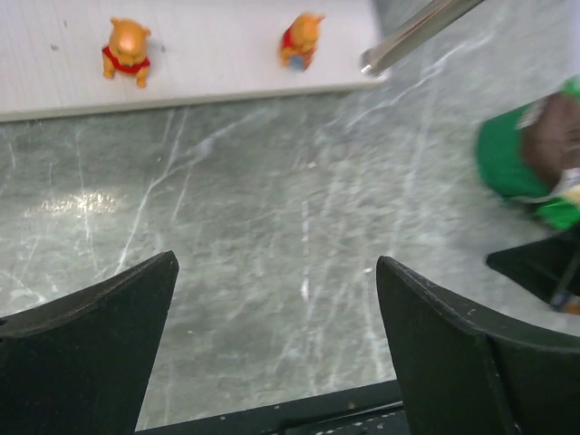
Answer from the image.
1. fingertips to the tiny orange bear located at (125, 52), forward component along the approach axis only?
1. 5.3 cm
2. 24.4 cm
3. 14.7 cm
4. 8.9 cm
3
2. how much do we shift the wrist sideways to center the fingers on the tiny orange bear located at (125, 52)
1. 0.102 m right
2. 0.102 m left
2
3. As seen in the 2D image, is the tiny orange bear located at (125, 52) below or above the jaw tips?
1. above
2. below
1
